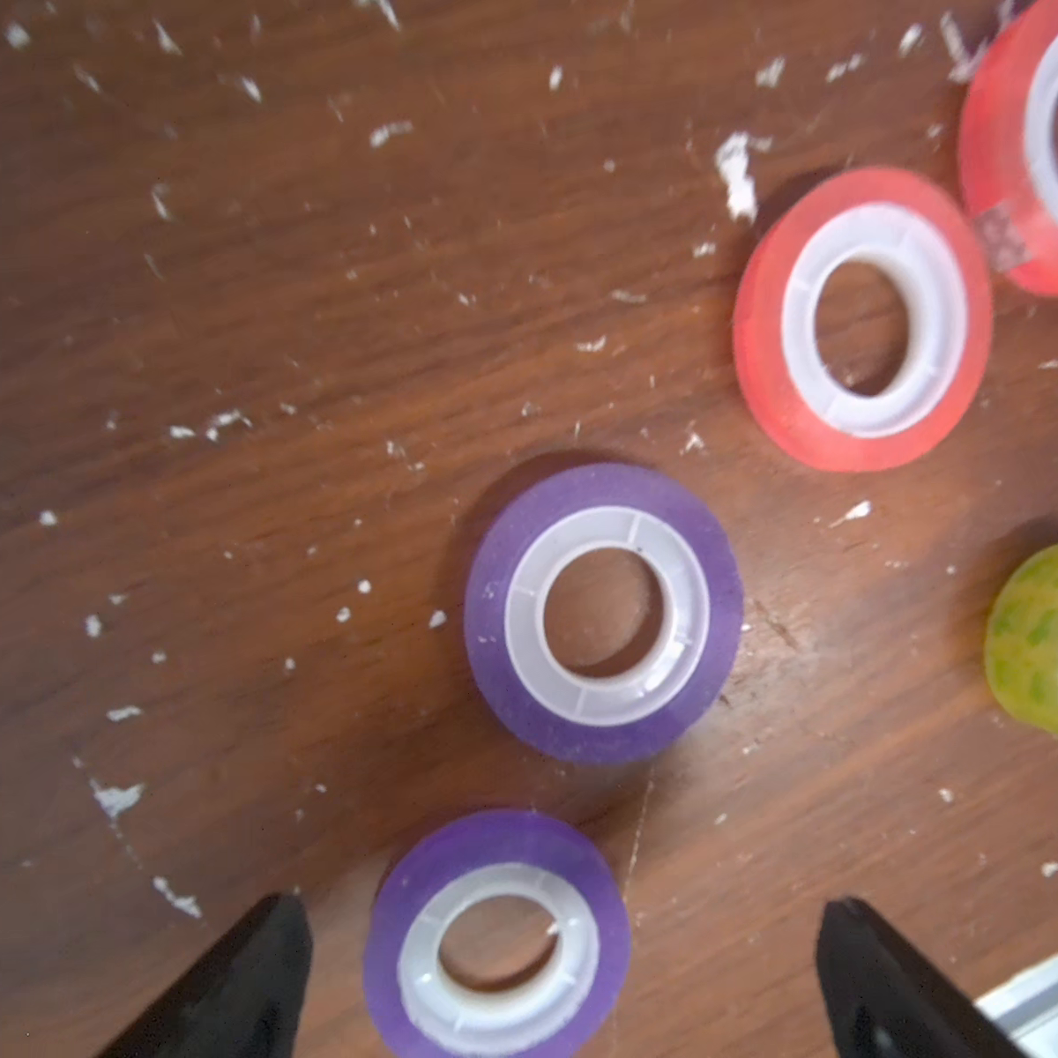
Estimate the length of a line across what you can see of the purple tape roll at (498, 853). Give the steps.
Physical size ≈ 5.2 cm
Edge pixels: (369, 934), (629, 934)
Size in pixels = 629 - 369 = 260 px
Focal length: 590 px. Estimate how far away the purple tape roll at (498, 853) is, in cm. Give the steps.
Distance = focal length * physical size / size in pixels = 590 * 5.2 / 260 = 11.8 cm
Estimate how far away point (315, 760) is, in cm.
11.2
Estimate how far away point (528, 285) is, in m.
0.11
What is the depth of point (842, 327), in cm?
12.1
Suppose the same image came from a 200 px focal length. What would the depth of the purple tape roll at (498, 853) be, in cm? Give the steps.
Distance = focal length * physical size / size in pixels = 200 * 5.2 / 260 = 4.0 cm
